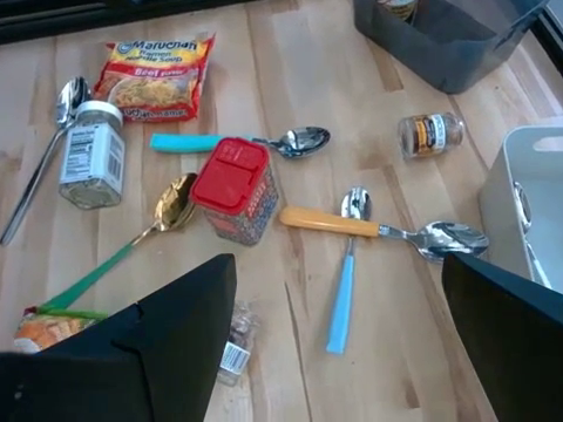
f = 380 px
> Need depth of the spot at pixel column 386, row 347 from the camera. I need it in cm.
about 31.7 centimetres
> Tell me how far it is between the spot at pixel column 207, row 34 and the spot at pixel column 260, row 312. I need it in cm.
about 37.1 centimetres
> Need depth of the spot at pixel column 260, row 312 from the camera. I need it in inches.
about 13.5 inches
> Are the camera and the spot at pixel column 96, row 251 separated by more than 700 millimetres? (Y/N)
N
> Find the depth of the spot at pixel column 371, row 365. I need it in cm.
about 31.2 centimetres
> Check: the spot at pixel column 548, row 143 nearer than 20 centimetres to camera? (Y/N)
N
